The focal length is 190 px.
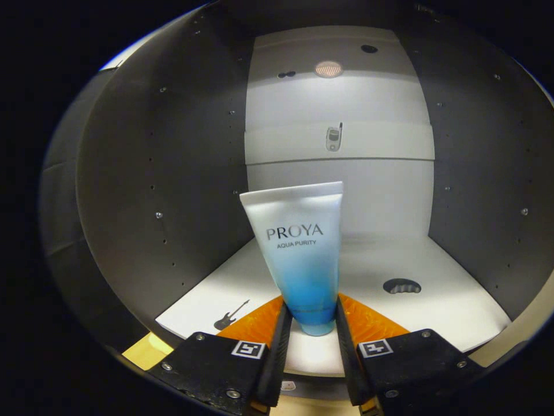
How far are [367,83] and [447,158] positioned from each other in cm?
21.4

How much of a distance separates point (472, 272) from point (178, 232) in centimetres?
35.9

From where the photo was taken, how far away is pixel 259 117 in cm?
32.8

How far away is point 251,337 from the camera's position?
8.0 centimetres

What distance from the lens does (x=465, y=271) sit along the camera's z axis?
136mm

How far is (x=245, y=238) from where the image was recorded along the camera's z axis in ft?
1.153

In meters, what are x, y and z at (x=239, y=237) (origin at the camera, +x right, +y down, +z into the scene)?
(-0.068, 0.060, 0.334)

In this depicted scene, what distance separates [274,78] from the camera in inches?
12.04

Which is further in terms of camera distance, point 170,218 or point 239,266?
point 239,266

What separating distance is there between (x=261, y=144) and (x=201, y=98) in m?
0.154

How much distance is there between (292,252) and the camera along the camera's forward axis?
9.0cm

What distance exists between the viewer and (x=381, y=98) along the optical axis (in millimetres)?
246

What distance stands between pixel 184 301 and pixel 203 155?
21.5 cm

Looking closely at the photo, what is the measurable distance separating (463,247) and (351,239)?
0.631 ft

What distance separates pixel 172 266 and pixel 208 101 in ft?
0.838

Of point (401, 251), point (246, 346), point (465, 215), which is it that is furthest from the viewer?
point (401, 251)

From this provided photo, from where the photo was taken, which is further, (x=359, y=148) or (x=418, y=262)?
(x=359, y=148)

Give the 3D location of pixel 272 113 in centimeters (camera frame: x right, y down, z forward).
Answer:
(-1.7, -20.4, 31.8)

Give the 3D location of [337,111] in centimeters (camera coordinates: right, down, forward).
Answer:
(9.5, -19.5, 27.9)

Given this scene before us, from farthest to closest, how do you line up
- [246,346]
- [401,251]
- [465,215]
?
1. [401,251]
2. [465,215]
3. [246,346]

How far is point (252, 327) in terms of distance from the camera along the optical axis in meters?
0.091

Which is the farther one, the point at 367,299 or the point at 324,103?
the point at 324,103

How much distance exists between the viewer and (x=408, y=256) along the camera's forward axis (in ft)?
0.712
